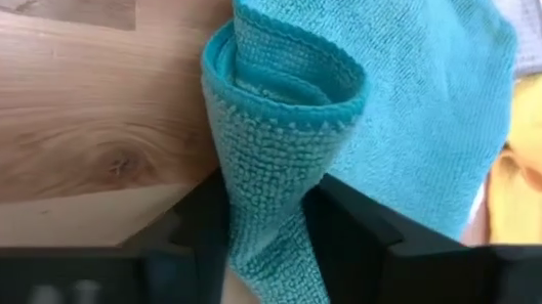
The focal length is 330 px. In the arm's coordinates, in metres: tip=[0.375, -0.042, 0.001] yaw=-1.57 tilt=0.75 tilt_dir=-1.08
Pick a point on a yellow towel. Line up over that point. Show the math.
Yellow towel: at (522, 192)
Spot straight below the gripper: (248, 178)
Gap right in the picture ≈ 0.285 m
Gap up in the picture ≈ -0.044 m
Picture right, in the arm's axes = (cos(yaw), sin(yaw)) = (cos(-1.57), sin(-1.57)) = (0.001, -1.000)
Picture up, in the arm's axes = (-sin(yaw), cos(yaw)) = (1.000, 0.001)
Move = gap right × picture right + gap up × picture up = 0.285 × (0.001, -1.000) + (-0.044) × (1.000, 0.001) = (-0.044, -0.285) m
New position = tip + move = (0.375, -0.042) + (-0.044, -0.285) = (0.331, -0.327) m
Distance to move = √((-0.044)² + (-0.285)²) = 0.288 m
Lined up already (within 0.02 m)? 0.288 ≥ 0.02, so no
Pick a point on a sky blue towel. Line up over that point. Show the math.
Sky blue towel: at (348, 15)
Spot straight below the gripper: (248, 178)
Gap right in the picture ≈ 0.042 m
Gap up in the picture ≈ 0.061 m
Picture right, in the arm's axes = (cos(yaw), sin(yaw)) = (cos(-1.57), sin(-1.57)) = (0.001, -1.000)
Picture up, in the arm's axes = (-sin(yaw), cos(yaw)) = (1.000, 0.001)
Move = gap right × picture right + gap up × picture up = 0.042 × (0.001, -1.000) + 0.061 × (1.000, 0.001) = (0.061, -0.042) m
New position = tip + move = (0.375, -0.042) + (0.061, -0.042) = (0.436, -0.084) m
Distance to move = √(0.061² + (-0.042)²) = 0.074 m
Lined up already (within 0.02 m)? 0.074 ≥ 0.02, so no
